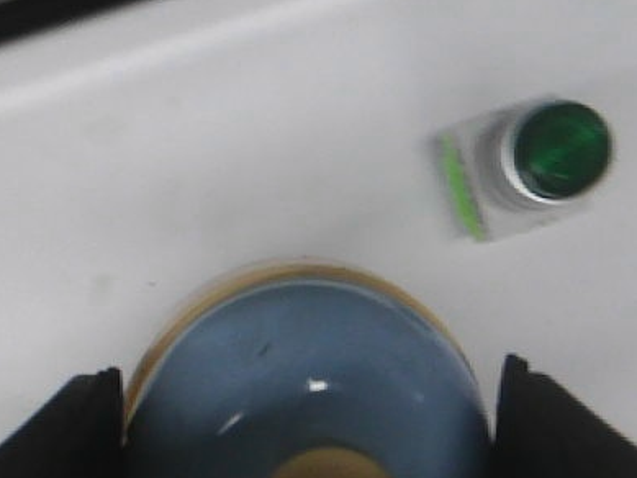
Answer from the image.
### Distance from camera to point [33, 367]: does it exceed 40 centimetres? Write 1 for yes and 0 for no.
0

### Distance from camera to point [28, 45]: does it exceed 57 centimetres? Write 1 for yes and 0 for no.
0

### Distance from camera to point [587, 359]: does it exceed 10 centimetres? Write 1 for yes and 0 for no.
1

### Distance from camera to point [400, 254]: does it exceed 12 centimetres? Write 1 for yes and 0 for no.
1

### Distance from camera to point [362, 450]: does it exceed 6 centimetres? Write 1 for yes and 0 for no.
1

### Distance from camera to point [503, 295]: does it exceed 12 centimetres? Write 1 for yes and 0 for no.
1

